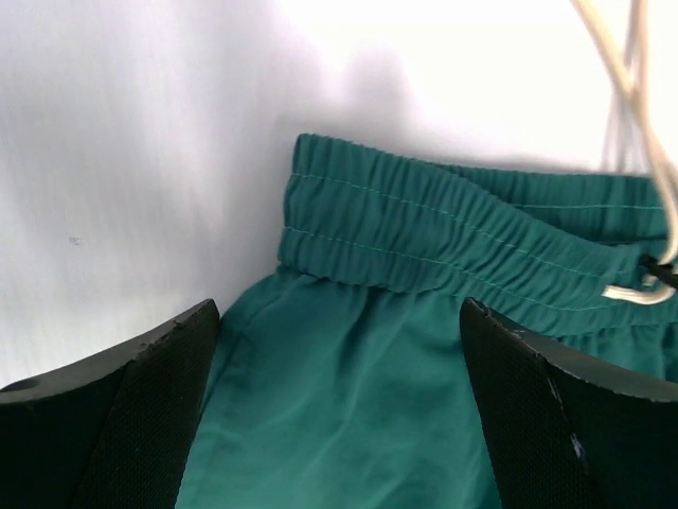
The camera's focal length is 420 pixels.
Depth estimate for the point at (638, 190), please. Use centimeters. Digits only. 19.6
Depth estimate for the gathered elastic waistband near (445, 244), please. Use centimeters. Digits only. 16.2
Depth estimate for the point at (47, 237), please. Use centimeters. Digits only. 13.8
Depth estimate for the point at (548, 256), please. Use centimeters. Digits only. 17.6
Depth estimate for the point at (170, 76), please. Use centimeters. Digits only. 13.5
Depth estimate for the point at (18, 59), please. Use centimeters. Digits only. 12.2
